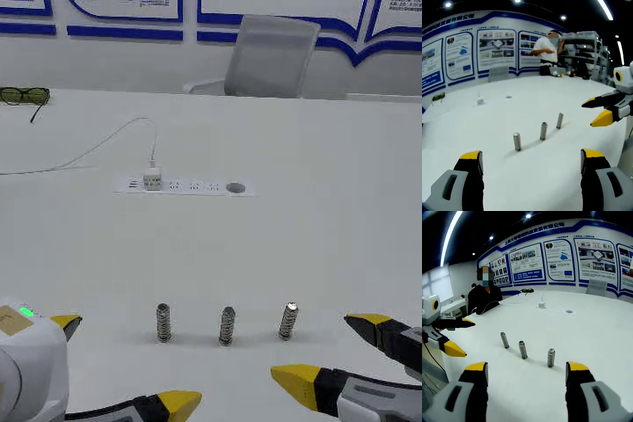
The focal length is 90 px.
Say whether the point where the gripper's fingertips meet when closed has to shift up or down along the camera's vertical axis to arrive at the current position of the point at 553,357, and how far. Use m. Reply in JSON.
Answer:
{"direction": "down", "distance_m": 0.024}

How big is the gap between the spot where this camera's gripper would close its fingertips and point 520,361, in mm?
123

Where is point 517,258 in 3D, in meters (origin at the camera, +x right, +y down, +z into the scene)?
(-0.310, -1.757, 2.397)

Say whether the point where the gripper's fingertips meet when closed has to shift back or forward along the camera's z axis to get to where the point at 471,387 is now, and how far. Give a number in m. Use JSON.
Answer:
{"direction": "back", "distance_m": 0.054}

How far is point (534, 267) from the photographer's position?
2243 mm

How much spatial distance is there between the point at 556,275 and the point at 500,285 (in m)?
2.260

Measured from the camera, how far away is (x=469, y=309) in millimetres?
719

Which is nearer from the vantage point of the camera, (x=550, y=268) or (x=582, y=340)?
(x=582, y=340)

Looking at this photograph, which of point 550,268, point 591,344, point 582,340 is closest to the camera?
point 591,344

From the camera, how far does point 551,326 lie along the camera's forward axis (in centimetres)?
37.4

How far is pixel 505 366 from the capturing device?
0.220 m

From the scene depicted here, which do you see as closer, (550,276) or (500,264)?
(550,276)

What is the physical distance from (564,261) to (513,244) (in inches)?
65.71

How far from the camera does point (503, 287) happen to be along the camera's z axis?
3317 millimetres

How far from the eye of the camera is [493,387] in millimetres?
159

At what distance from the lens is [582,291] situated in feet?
5.899

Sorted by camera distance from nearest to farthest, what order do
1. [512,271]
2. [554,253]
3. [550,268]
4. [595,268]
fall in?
[595,268], [554,253], [550,268], [512,271]

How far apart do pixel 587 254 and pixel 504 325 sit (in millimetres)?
2148

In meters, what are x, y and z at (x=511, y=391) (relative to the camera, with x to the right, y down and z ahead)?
(-0.035, 0.163, 0.149)

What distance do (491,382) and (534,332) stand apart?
23.8 cm

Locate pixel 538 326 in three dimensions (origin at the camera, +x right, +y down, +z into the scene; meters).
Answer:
(0.049, 0.042, 0.386)

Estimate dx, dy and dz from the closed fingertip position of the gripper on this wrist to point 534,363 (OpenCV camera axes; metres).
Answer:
(0.014, 0.058, 0.096)

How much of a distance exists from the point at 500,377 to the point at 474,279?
511.5 cm

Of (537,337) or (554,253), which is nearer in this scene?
(537,337)

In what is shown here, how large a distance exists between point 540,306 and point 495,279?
3.444 meters

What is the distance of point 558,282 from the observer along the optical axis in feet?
6.815

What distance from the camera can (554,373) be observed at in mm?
182
